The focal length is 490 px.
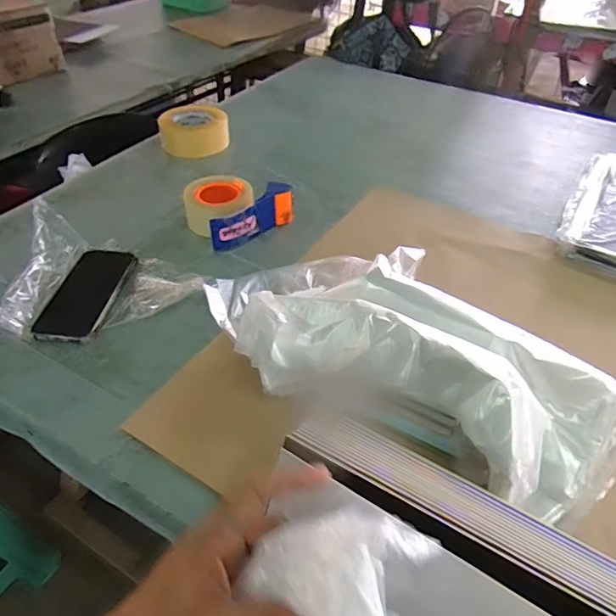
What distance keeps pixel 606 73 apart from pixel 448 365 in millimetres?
2450

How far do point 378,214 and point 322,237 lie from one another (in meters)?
0.106

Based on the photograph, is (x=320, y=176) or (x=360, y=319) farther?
(x=320, y=176)

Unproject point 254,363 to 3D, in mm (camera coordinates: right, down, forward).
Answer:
(-56, 58, 513)

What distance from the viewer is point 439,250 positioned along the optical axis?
74.8 centimetres

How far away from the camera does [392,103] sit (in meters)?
1.295

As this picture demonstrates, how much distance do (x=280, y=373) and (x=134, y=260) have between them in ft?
1.079

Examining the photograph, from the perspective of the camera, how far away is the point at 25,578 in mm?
1122

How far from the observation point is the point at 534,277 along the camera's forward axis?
0.709m

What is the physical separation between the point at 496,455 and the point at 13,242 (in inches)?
32.16

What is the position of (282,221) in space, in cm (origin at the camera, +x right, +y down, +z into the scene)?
(-4.1, -14.2, 79.8)

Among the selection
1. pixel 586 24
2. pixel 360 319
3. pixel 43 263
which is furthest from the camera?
pixel 586 24

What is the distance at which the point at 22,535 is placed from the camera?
3.687ft

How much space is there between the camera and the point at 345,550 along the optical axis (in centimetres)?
23.0

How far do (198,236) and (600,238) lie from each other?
612 millimetres

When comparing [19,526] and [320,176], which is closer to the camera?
[320,176]

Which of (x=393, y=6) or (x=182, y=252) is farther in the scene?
(x=393, y=6)

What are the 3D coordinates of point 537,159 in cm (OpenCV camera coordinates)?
(48.2, -31.3, 103.0)

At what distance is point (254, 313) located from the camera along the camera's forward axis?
52.3 centimetres

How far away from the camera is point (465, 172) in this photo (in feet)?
3.282

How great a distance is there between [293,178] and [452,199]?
30.2 cm

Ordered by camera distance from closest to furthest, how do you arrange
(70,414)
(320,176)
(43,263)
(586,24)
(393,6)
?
1. (70,414)
2. (43,263)
3. (320,176)
4. (586,24)
5. (393,6)

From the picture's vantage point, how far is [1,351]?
0.600 metres
